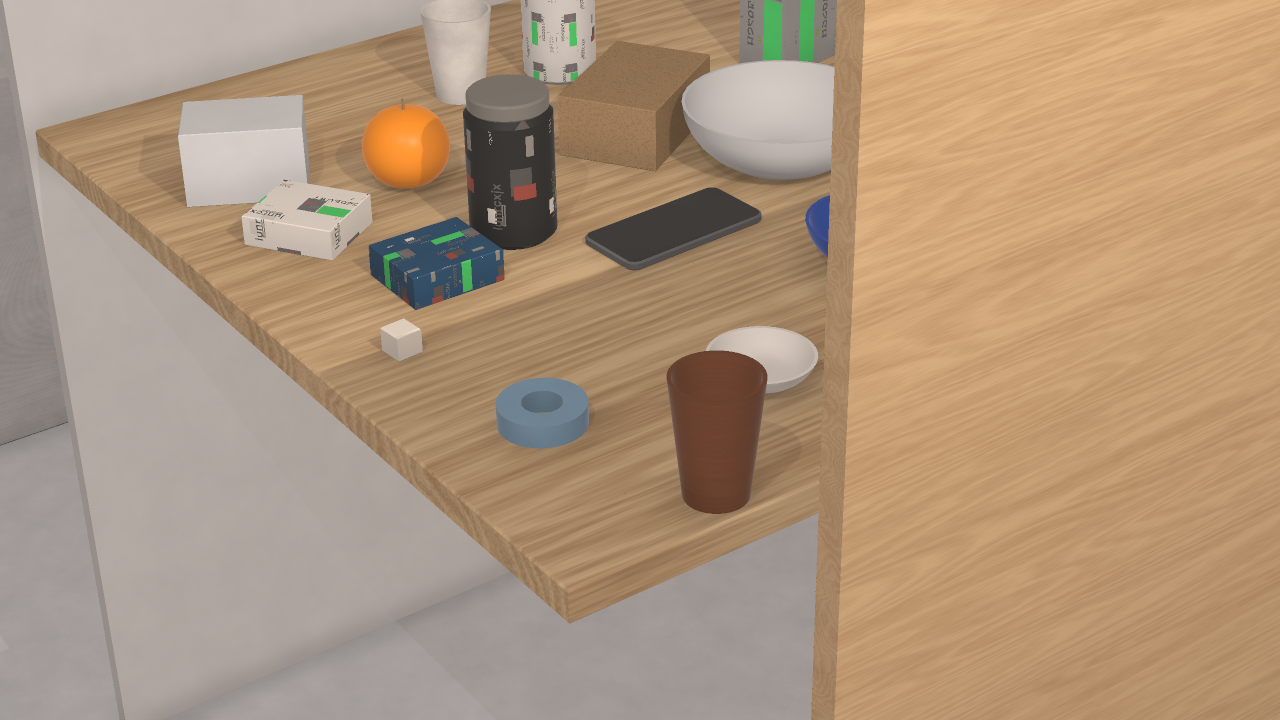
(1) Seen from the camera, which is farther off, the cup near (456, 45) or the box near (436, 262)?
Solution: That would be the cup.
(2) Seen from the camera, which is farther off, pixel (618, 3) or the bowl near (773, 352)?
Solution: That would be pixel (618, 3).
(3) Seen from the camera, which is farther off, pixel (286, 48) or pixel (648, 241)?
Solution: That would be pixel (286, 48).
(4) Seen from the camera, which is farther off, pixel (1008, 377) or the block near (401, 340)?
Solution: That would be the block near (401, 340).
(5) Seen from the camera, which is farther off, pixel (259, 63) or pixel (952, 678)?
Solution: That would be pixel (259, 63).
